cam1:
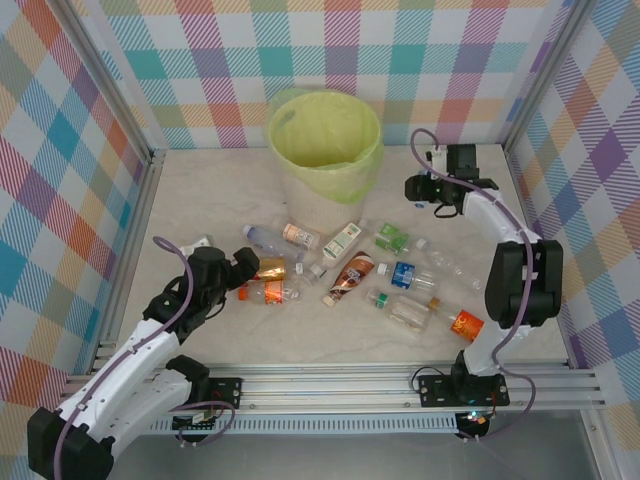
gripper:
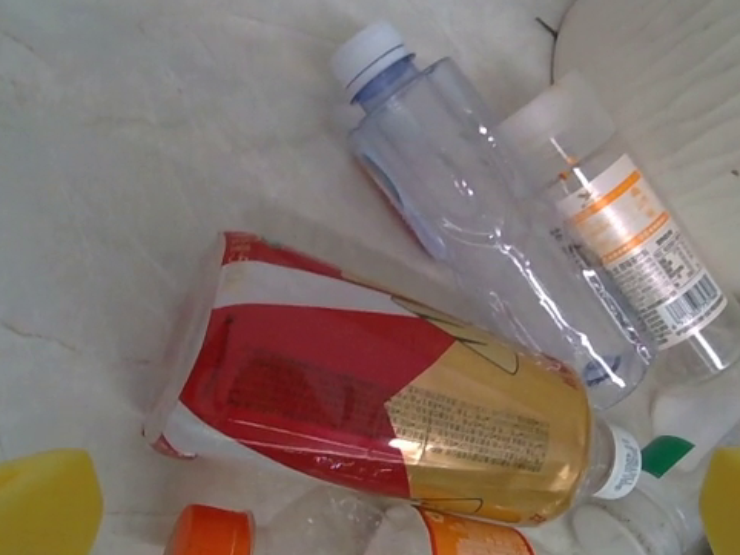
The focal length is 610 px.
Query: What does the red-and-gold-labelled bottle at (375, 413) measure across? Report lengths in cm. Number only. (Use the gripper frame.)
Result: 5.5
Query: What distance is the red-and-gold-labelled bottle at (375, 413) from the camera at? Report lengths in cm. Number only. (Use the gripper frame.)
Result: 17.2
